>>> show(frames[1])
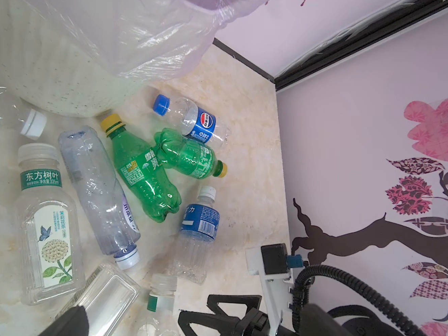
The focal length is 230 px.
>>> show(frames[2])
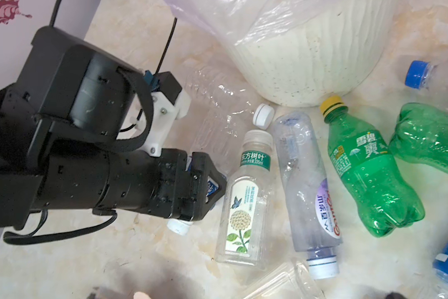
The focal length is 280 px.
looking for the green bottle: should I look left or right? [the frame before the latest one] left
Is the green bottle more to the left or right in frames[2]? right
